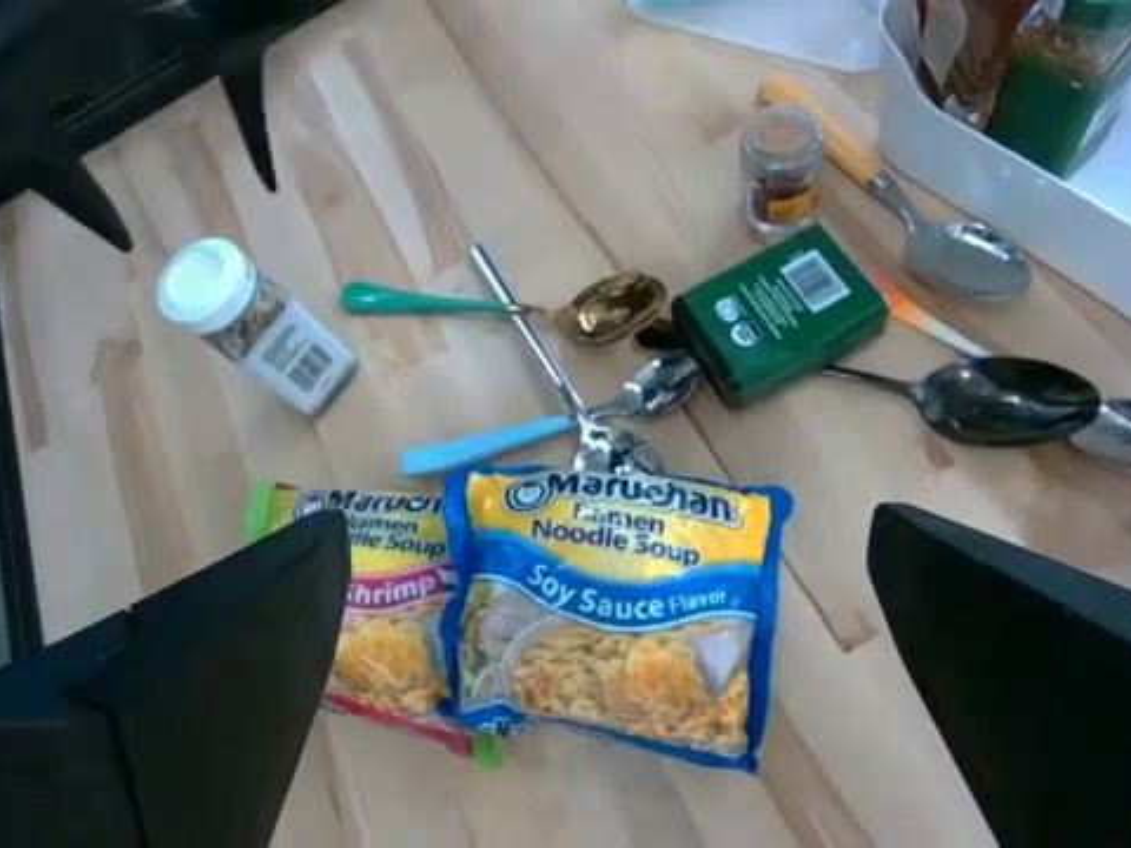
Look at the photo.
Prompt: How far into the scene is the small spice jar at (781, 133), counting from the camera?
Response: ~0.359m

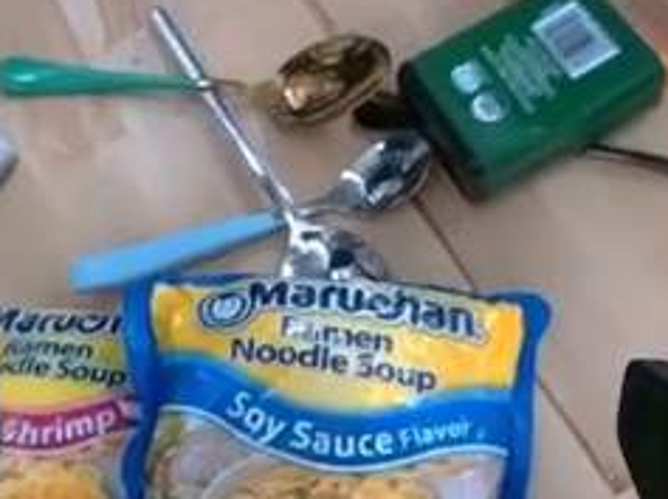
Prompt: How far into the scene is the green box, counting from the camera?
Response: ~0.338m

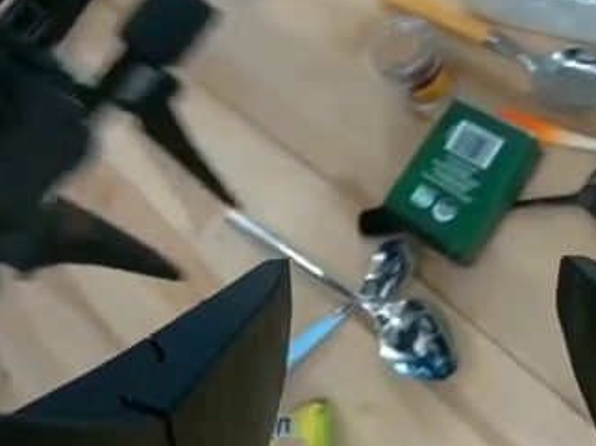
Prompt: How far into the scene is the green packet at (467, 173), counting from the camera?
Response: ~0.337m

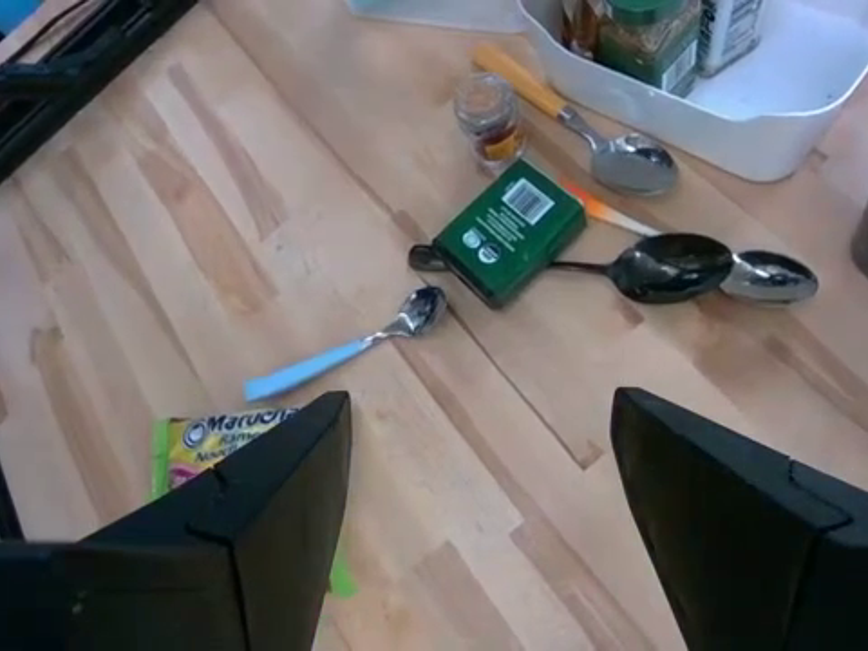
Prompt: How far into the scene is the green packet at (194, 442), counting from the camera?
Response: ~0.384m

